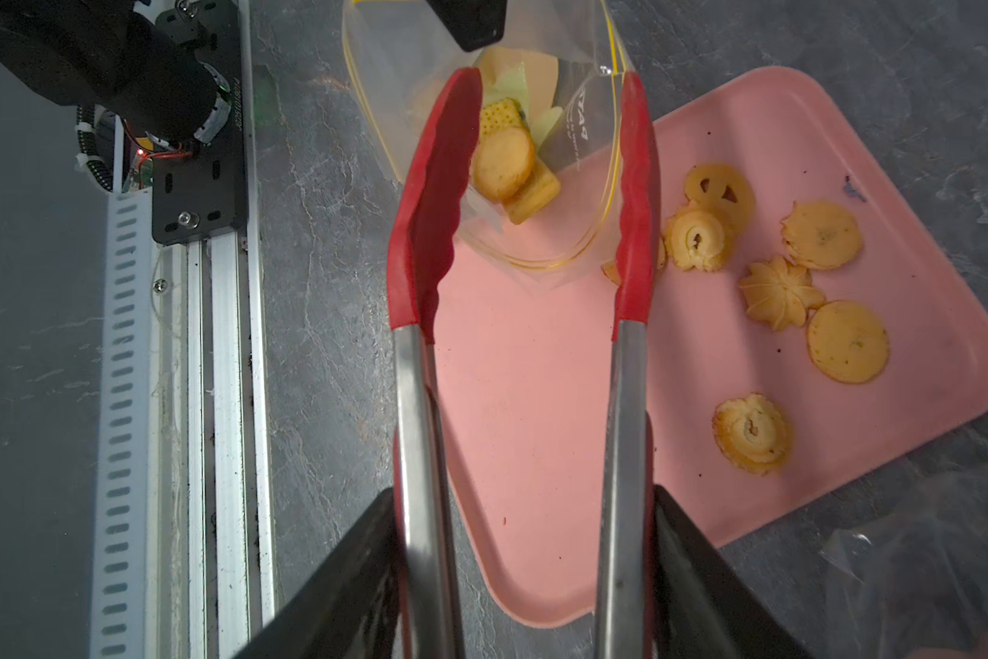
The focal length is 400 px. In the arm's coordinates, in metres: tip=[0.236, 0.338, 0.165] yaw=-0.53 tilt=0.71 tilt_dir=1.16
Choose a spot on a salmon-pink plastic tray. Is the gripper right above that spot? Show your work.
Salmon-pink plastic tray: at (520, 345)
Spot straight below the gripper: (551, 446)
Offset right in the picture ≈ -0.019 m
Offset up in the picture ≈ 0.056 m
Picture right, in the arm's axes = (cos(yaw), sin(yaw)) = (cos(-0.53), sin(-0.53)) = (0.863, -0.506)
Picture up, in the arm's axes = (-sin(yaw), cos(yaw)) = (0.506, 0.863)
Move = offset right · picture right + offset up · picture up = -0.019 · (0.863, -0.506) + 0.056 · (0.506, 0.863) = (0.012, 0.058) m
New position = tip + move = (0.236, 0.338) + (0.012, 0.058) = (0.248, 0.396) m
Distance to move = √(0.012² + 0.058²) = 0.059 m
Lined up (within 0.02 m)? 0.059 ≥ 0.02, so no
